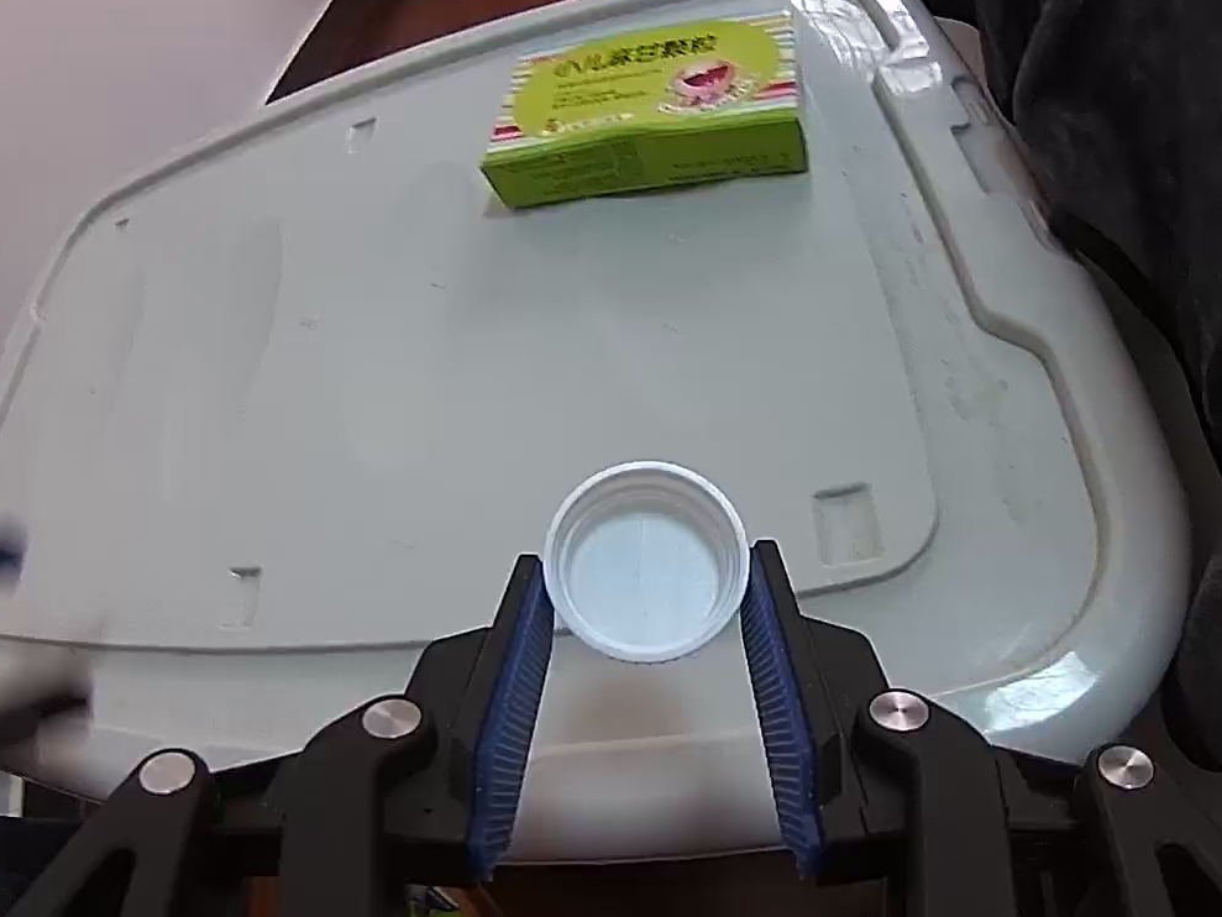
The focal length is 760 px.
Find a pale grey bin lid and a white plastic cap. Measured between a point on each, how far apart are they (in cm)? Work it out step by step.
Pale grey bin lid: at (346, 336), depth ≈ 29.7 cm
White plastic cap: at (645, 580), depth ≈ 11.9 cm
Difference across the image ≈ 13.5 cm
Depth difference = 29.7 - 11.9 = 17.8 cm
Straight-line distance = sqrt(difference across the image^2 + depth difference^2) = sqrt(13.5^2 + 17.8^2) = 22.3 cm
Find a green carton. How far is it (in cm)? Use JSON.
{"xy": [649, 120], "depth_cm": 27.9}
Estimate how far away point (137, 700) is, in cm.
22.1
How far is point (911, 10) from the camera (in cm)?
32.6
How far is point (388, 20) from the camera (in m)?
1.305
